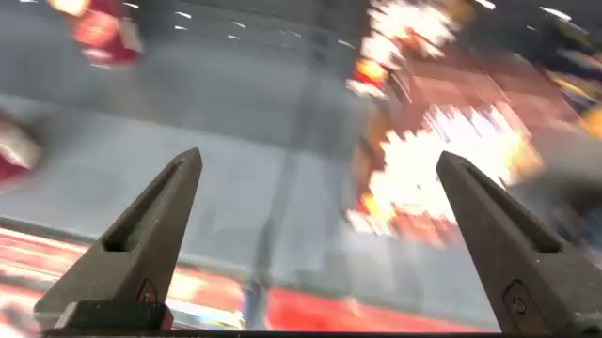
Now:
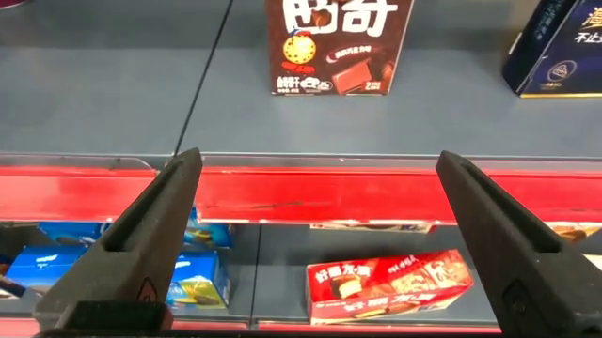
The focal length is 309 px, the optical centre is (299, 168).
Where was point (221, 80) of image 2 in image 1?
[301, 195]
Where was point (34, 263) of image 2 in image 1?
hidden
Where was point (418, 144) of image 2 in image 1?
[464, 307]
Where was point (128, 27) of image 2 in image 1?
[221, 110]
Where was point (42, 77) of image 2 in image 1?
[151, 160]
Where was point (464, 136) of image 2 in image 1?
hidden
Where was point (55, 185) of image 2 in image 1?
hidden
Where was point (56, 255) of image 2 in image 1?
hidden
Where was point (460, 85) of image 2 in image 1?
hidden
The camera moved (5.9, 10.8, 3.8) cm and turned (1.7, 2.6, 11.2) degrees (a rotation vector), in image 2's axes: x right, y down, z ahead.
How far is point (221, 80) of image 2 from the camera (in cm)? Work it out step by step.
Match in image 1: (301, 195)
Lens distortion: small
With the camera's turn undone = (301, 195) rotated by (-1.7, -2.6, -11.2) degrees = (293, 205)
Shift in y = 205 - 80 = 125 px
Pixels from centre = 205 - 168 = 37 px
Depth = (focal length * move down - pixels from centre * move ahead) / shift = (309 * 10.8 - 37 * 3.8) / 125 = (3337.2 - 140.6) / 125 = 3196.6 / 125 = 25.6 cm
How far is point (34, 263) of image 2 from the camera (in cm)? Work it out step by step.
Match in image 1: hidden, so can't triangulate
Depth ≈ 44.1 cm
